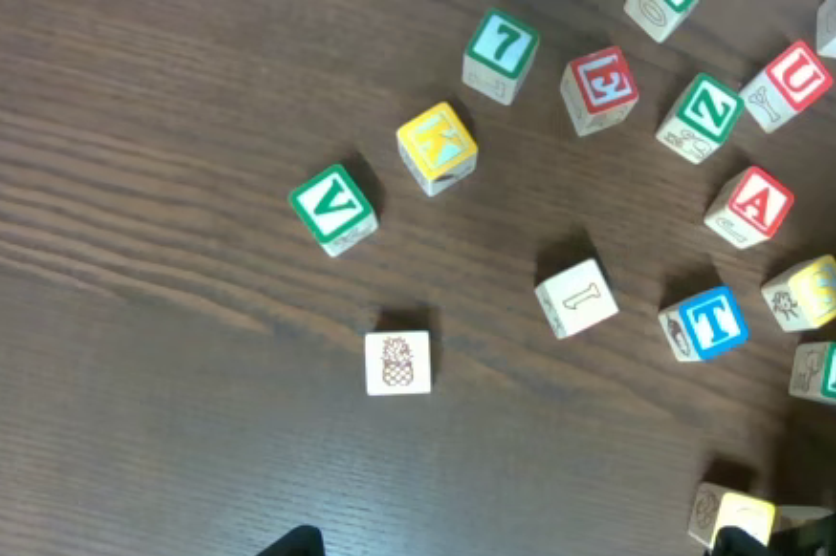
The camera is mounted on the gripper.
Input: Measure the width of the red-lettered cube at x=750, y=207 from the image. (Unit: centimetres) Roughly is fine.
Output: Around 3 centimetres.
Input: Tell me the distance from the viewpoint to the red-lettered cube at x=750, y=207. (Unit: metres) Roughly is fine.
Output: Around 0.32 metres.
